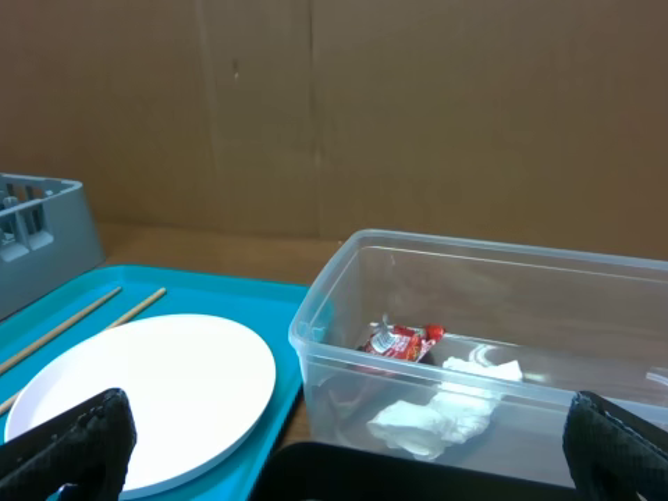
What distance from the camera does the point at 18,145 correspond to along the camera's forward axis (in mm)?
698

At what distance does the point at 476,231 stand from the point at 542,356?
0.771ft

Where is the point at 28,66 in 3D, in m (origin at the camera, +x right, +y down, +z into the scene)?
(-0.426, -0.257, 0.635)

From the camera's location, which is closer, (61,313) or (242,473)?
(242,473)

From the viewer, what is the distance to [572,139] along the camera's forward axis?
52.1 cm

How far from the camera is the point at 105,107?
0.64m

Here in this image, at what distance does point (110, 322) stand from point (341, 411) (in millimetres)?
287

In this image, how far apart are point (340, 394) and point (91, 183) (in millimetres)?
596

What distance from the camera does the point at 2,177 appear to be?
595 millimetres

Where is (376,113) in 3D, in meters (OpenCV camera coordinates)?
(0.053, -0.170, 0.559)

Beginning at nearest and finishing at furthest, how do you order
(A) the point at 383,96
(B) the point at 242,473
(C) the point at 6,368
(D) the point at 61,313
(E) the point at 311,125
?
(B) the point at 242,473, (C) the point at 6,368, (D) the point at 61,313, (A) the point at 383,96, (E) the point at 311,125

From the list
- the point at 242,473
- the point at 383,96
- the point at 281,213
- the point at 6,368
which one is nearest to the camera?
the point at 242,473

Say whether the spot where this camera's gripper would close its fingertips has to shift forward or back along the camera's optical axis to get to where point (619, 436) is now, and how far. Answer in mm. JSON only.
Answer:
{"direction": "back", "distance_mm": 20}

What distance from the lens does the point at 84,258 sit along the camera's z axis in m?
0.55

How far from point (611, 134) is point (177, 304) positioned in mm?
525

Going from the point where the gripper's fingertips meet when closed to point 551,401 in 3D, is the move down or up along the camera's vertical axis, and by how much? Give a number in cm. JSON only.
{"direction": "down", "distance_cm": 4.2}

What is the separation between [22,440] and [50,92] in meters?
0.72

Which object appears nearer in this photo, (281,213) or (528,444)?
(528,444)

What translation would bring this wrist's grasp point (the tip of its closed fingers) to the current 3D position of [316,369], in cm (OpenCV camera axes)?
(-1.3, 3.7, 17.9)

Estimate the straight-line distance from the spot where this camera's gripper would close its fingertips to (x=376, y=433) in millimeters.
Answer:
207

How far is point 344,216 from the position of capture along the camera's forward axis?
0.63 metres

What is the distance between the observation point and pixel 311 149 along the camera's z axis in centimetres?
59.8

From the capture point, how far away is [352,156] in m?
0.59

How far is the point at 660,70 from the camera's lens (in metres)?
0.47

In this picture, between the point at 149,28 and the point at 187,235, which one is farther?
the point at 187,235

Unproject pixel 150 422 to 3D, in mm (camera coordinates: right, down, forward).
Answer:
(-132, 124, 329)

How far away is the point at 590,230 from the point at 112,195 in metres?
0.68
